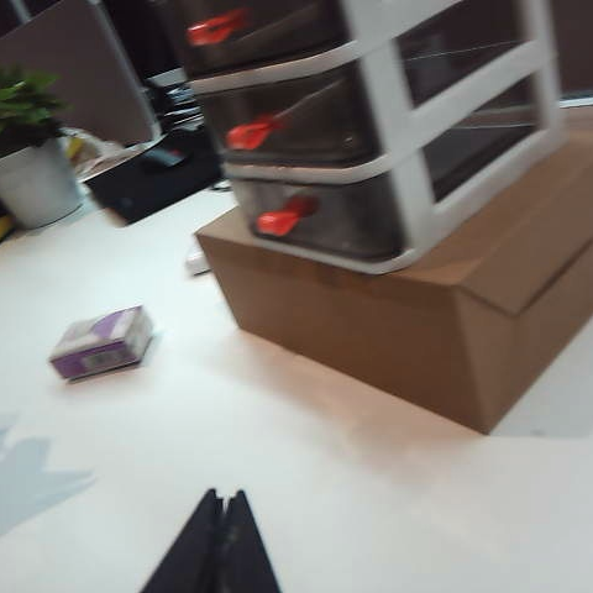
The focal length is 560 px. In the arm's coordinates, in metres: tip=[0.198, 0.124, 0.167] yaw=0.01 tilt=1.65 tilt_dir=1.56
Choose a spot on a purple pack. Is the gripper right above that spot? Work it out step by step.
Purple pack: pixel (103, 341)
Going straight down, the gripper lands: below the image
Error right in the image ≈ -0.187 m
Error up in the image ≈ 0.324 m
Image right, in the arm's axes = (cos(yaw), sin(yaw)) = (cos(0.01), sin(0.01)) = (1.000, 0.010)
Image up, in the arm's axes = (-sin(yaw), cos(yaw)) = (-0.010, 1.000)
Move = error right × image right + error up × image up = -0.187 × (1.000, 0.010) + 0.324 × (-0.010, 1.000) = (-0.190, 0.322) m
Goal = tip + move = (0.198, 0.124) + (-0.190, 0.322) = (0.008, 0.446) m
Distance to move = √((-0.190)² + 0.322²) = 0.374 m
Lined up (within 0.02 m)? 0.374 ≥ 0.02, so no
